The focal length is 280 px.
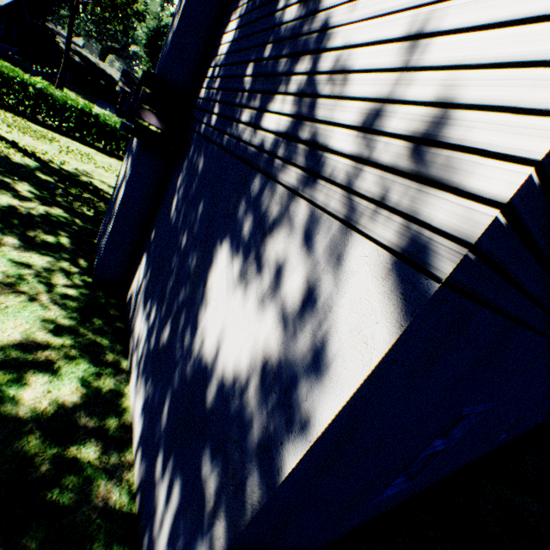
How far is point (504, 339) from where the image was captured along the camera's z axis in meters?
1.97

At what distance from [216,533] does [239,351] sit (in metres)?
1.16

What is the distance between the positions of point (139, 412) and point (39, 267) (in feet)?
12.3

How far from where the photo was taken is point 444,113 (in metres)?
1.25

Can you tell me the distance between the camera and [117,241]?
211 inches

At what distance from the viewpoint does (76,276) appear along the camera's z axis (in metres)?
5.50

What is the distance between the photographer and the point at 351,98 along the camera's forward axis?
5.73 feet

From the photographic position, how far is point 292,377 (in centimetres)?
160

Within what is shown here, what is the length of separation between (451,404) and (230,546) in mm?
1961

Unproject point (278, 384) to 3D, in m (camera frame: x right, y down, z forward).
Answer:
(0.02, 0.67, 1.67)

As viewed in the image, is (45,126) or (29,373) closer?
(29,373)

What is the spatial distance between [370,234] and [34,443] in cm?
393

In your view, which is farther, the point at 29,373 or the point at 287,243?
the point at 29,373

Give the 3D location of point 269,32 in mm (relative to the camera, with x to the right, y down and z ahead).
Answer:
(-61, -2655, 3008)

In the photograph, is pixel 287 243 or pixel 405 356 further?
pixel 287 243

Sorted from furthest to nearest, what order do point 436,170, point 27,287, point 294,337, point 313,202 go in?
point 27,287 > point 313,202 > point 294,337 > point 436,170

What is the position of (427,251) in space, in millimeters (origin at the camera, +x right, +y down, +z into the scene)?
(649, -101, 1170)

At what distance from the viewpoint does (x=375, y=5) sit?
1.78m

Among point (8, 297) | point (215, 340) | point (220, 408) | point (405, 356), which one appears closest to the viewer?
point (405, 356)

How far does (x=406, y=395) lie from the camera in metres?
1.67

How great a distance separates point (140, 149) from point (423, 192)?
4.92 metres

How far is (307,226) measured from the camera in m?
1.80

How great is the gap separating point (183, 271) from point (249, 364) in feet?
6.10
